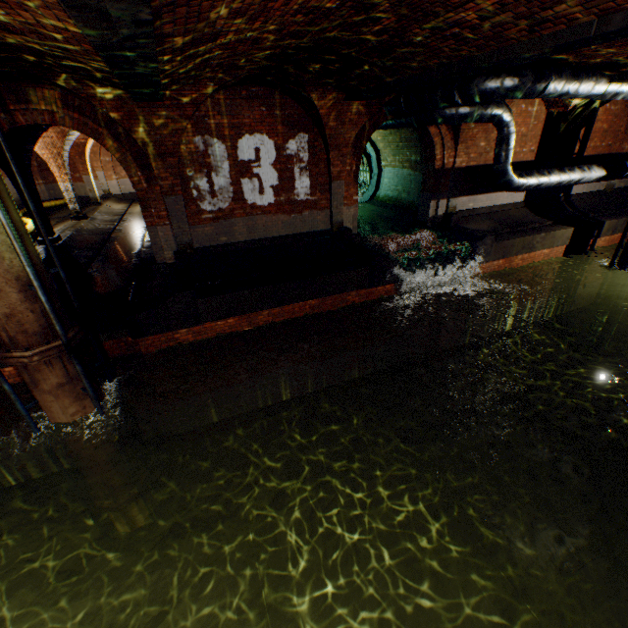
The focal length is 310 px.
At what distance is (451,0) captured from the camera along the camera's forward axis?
3479 mm

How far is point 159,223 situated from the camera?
887 centimetres

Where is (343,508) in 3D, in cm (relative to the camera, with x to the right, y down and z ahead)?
(81, 528, 851)

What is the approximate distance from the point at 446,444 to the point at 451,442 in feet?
0.72

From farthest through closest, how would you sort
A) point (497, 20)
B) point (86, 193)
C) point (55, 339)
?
point (86, 193)
point (55, 339)
point (497, 20)

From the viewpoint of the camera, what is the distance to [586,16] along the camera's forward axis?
335 cm

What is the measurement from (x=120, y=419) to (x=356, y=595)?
24.4 feet

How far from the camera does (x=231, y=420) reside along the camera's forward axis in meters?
9.97

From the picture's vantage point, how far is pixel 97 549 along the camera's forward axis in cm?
764

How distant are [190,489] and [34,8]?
974cm

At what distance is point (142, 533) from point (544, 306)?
671 inches

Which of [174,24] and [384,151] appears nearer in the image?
[174,24]

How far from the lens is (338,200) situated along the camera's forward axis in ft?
34.4

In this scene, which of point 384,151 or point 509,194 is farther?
point 384,151

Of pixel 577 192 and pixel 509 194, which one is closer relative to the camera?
pixel 509 194

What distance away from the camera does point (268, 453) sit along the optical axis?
9.62 m

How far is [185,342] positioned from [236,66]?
6342mm

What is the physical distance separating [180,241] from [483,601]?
1142 centimetres

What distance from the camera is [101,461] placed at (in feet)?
22.3

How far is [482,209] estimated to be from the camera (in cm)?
1315

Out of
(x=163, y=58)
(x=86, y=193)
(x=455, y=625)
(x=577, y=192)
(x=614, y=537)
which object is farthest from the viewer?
(x=86, y=193)

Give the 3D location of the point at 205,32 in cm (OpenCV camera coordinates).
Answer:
(-127, -329, 367)

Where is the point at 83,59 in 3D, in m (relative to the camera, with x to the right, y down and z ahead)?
(-3.15, -3.48, 4.29)
